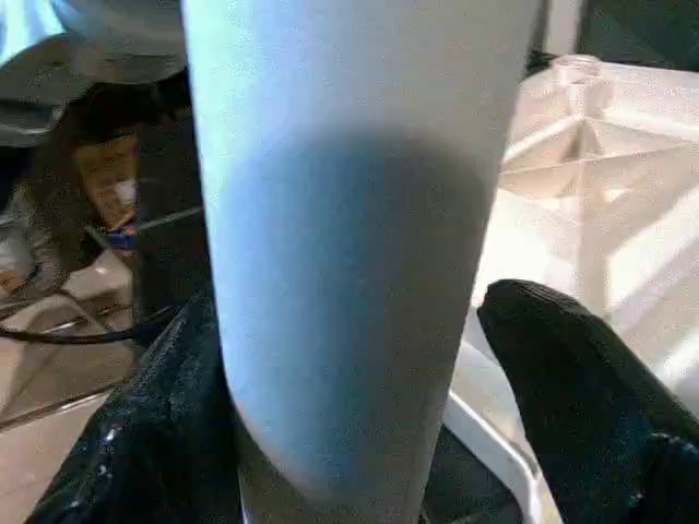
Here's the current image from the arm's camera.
Question: For this image, determine the depth of the leg at (351, 252). Tell me briefly.
Answer: Close to 52 mm.

Question: For this image, determine the depth of the surface at (605, 421). Tell me briefly.
Answer: Close to 66 mm.

Question: For this image, determine the depth of the surface at (545, 305). Tell me briefly.
Answer: Close to 80 mm.

Question: For this image, determine the depth of the surface at (314, 203). Tell me briefly.
Answer: Close to 50 mm.

Question: For this image, determine the depth of the surface at (247, 318). Tell me briefly.
Answer: Close to 60 mm.

Question: For this image, determine the depth of the surface at (252, 433). Tell me briefly.
Answer: Close to 69 mm.

